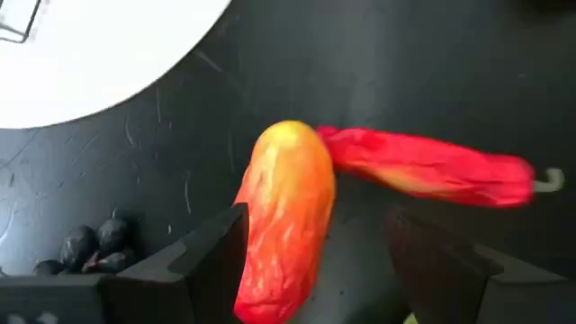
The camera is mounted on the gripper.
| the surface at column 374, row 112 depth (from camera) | 18.6 centimetres |
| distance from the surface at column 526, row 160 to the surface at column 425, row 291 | 15.6 centimetres |
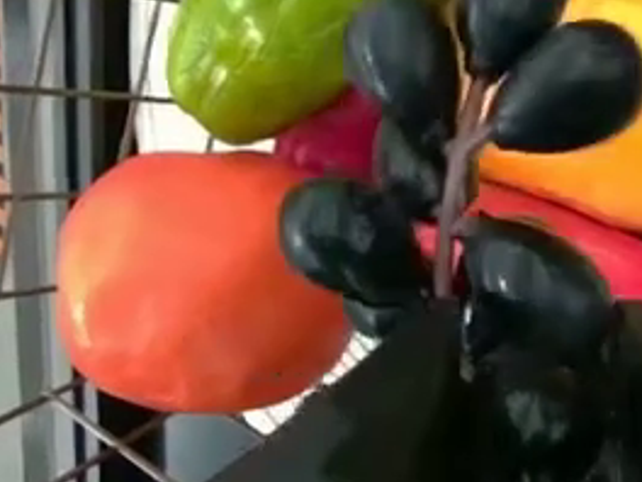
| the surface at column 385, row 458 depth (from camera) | 6.5 centimetres |
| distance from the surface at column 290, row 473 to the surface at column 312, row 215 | 5.1 centimetres |
